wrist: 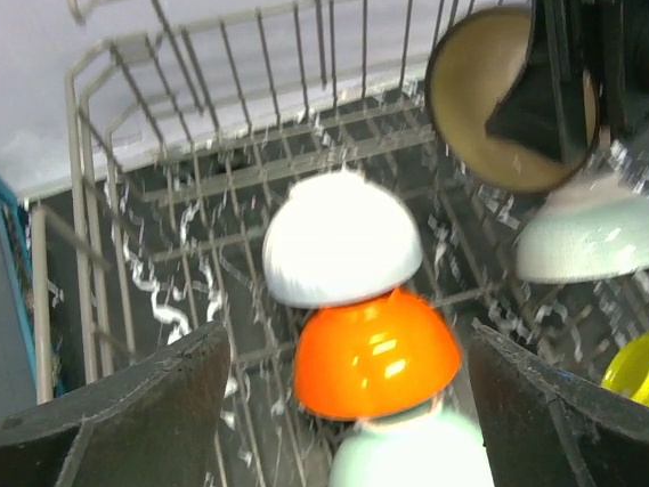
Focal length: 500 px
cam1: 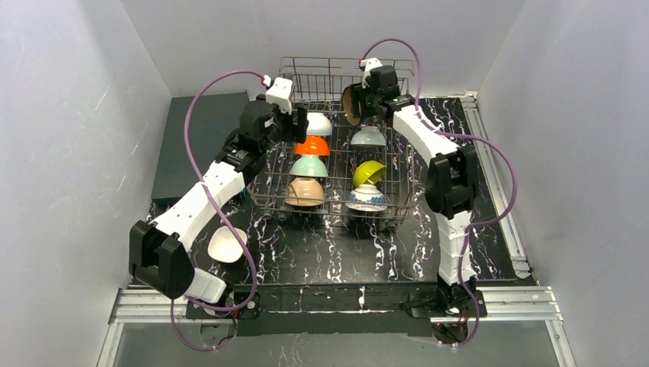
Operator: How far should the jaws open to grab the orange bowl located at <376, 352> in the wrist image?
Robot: 7.1 centimetres
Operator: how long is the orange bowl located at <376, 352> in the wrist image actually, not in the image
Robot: 10.8 centimetres
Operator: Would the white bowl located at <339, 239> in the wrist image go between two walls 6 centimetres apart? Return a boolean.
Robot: false
